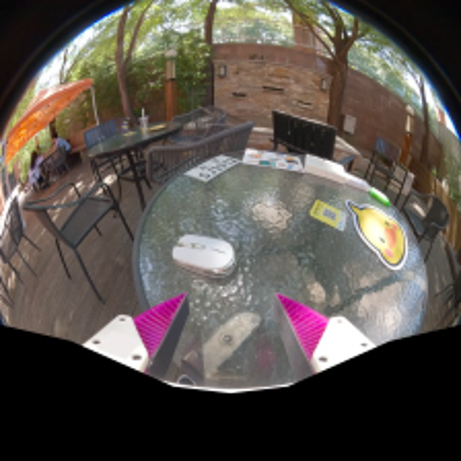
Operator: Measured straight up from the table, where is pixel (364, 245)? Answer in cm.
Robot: It's 0.0 cm up.
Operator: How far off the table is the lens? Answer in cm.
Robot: The camera is at 23.0 cm.
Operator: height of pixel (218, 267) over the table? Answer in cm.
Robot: It's 2.1 cm up.
